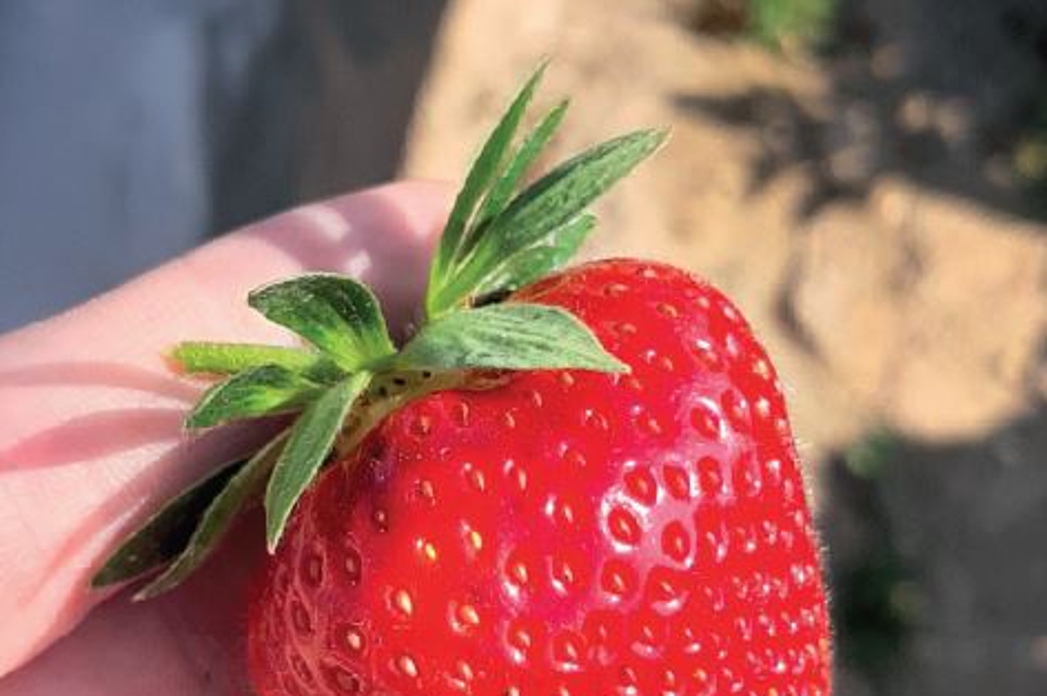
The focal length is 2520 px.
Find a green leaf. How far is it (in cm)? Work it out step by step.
Location: (480, 182)
Endpoints: (429, 289), (542, 65)
Span in pixels = √((542 - 429)² + (289 - 65)²) = 251 px
Physical span ≈ 2.0 cm
Depth = focal length · physical span / span in pixels = 2520 · 2.0 / 251 = 20.1 cm
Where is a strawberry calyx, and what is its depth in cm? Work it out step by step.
Location: (380, 360)
Endpoints: (92, 581), (664, 134)
Span in pixels = √((664 - 92)² + (581 - 134)²) = 726 px
Physical span ≈ 5.8 cm
Depth = focal length · physical span / span in pixels = 2520 · 5.8 / 726 = 20.1 cm
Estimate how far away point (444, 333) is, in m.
0.19
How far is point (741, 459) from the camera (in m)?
0.20
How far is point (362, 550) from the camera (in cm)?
19.9
